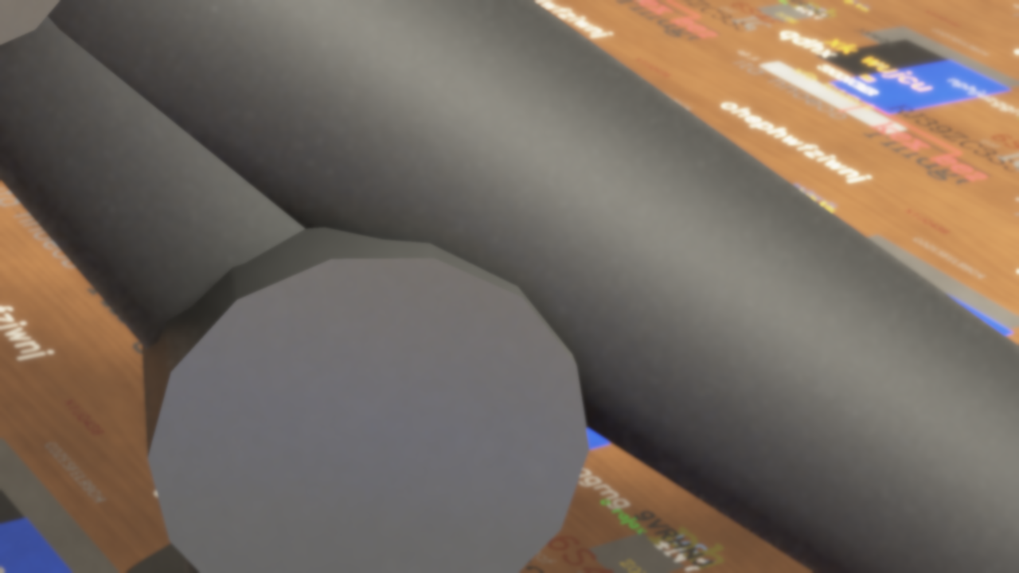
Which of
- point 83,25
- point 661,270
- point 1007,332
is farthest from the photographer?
point 1007,332

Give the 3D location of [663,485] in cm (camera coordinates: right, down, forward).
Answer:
(5.5, 7.1, 82.0)

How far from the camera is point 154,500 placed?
78.3 centimetres

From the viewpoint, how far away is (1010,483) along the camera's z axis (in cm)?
59.9

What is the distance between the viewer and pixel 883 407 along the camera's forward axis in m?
0.584

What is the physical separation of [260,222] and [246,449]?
0.182 ft

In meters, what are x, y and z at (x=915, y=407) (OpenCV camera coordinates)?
(0.104, 0.031, 0.588)

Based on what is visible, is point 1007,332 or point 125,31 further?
point 1007,332

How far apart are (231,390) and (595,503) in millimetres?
277

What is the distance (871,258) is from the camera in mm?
598

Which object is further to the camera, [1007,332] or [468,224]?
[1007,332]

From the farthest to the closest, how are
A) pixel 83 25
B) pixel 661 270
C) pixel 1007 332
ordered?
pixel 1007 332, pixel 661 270, pixel 83 25

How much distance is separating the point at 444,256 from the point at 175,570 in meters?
0.183

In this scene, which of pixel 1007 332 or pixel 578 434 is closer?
pixel 578 434

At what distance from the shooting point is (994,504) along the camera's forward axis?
59.9cm

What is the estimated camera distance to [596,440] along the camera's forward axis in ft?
2.773

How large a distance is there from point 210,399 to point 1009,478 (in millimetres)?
209

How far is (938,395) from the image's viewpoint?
0.592 metres

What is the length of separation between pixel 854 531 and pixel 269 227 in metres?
0.173

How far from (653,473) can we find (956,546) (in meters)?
0.235

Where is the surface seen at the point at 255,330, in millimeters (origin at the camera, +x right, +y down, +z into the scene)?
(-60, 10, 545)

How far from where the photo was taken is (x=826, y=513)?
0.596 metres

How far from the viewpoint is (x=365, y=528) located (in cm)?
57.5
